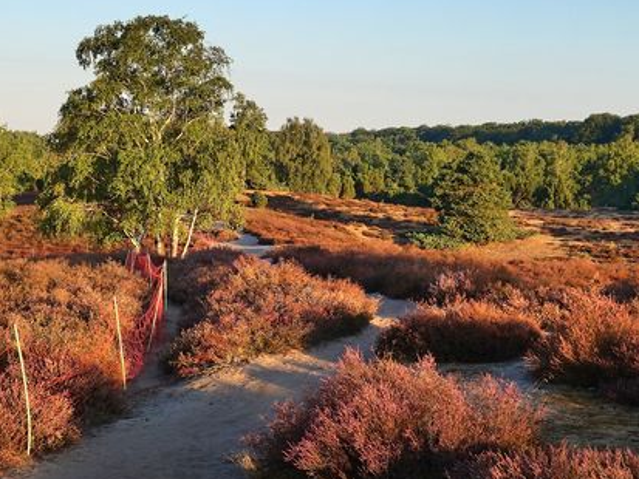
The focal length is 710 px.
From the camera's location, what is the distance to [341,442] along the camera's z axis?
672 centimetres

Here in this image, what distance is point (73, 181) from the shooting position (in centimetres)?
2450

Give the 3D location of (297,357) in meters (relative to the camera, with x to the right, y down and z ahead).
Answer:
(-0.46, 2.19, 13.15)

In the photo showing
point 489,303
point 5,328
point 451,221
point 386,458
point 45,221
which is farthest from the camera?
point 451,221

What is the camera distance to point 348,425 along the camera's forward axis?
6.72m

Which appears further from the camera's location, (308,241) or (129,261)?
(308,241)

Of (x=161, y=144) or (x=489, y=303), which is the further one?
(x=161, y=144)

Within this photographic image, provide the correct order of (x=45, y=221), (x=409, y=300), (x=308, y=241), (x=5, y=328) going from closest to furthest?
(x=5, y=328) < (x=409, y=300) < (x=45, y=221) < (x=308, y=241)

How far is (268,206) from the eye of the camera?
75956 mm

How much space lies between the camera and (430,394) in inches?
289

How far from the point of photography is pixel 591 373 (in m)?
9.86

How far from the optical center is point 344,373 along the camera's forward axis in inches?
322

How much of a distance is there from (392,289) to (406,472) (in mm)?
14486

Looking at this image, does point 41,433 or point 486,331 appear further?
point 486,331

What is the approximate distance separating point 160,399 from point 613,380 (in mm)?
6401

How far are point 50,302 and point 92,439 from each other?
20.4 ft

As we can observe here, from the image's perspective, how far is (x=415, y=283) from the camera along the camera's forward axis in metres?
20.7

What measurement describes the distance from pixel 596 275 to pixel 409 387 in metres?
14.8

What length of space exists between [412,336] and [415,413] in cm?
558

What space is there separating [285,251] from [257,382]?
17341 millimetres

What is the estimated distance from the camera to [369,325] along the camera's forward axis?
1608cm

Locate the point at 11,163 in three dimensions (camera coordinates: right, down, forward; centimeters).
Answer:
(-2005, -500, 4327)

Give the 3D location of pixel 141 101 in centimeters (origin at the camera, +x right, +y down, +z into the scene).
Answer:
(-743, -574, 2842)
